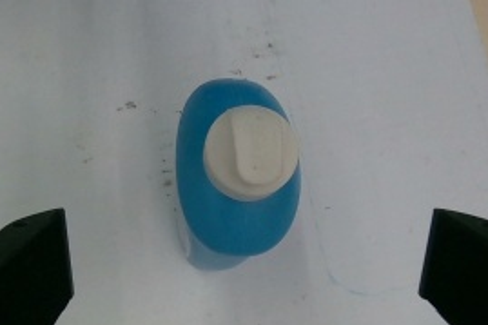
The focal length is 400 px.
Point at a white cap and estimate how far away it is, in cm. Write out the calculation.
Pixel: (251, 144)
Opposite edges: (251, 106), (251, 200)
Size in pixels = 200 - 106 = 94 px
Physical size ≈ 3.2 cm
Distance from the camera = focal length · physical size / size in pixels = 400 · 3.2 / 94 = 13.6 cm
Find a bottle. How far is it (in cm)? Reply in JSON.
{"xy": [238, 177], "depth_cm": 12.6}
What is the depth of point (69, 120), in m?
0.326
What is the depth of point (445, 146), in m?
0.351
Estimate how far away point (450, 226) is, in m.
0.088
